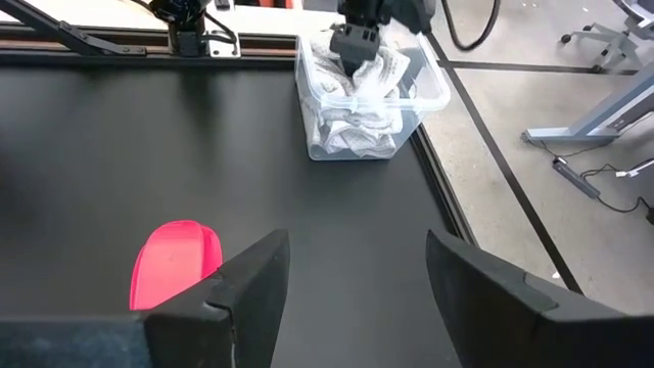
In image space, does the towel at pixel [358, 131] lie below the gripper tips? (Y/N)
N
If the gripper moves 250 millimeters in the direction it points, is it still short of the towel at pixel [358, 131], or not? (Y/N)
Y
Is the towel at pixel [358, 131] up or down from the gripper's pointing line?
down
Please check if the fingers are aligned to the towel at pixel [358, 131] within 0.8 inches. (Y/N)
N
